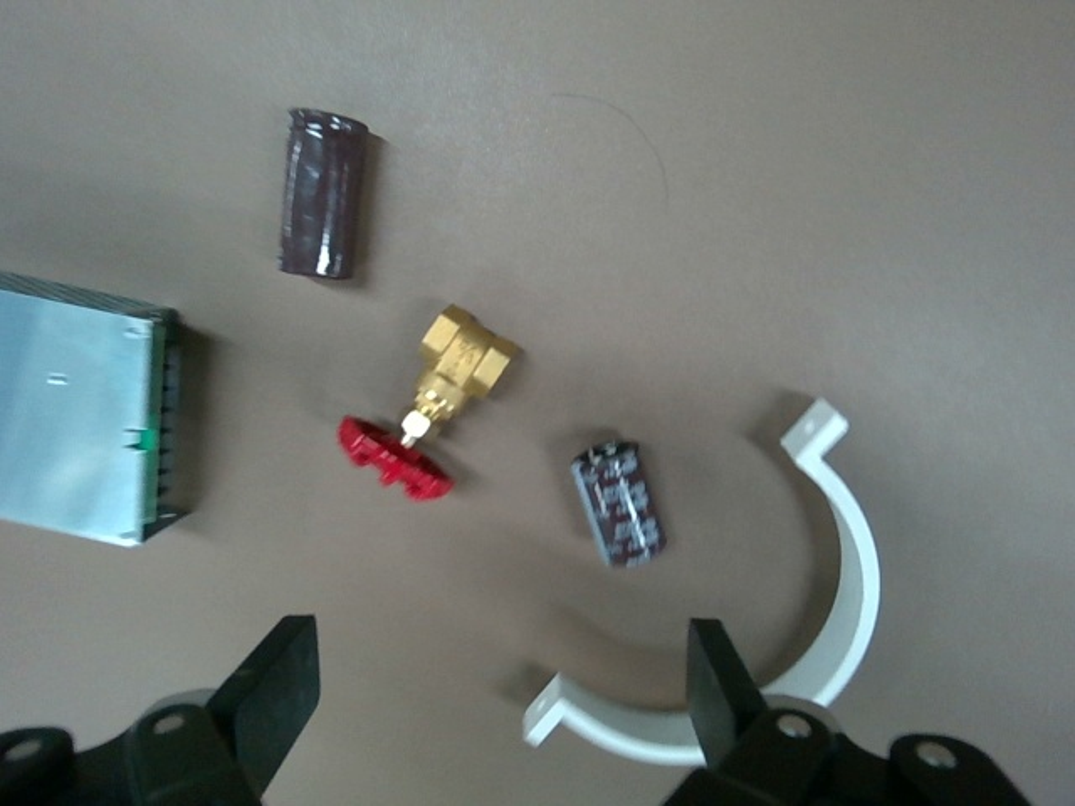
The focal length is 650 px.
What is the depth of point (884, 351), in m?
0.271
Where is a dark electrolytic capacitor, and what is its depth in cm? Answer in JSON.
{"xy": [326, 146], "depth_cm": 24.6}
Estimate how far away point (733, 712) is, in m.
0.115
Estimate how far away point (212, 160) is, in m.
0.271
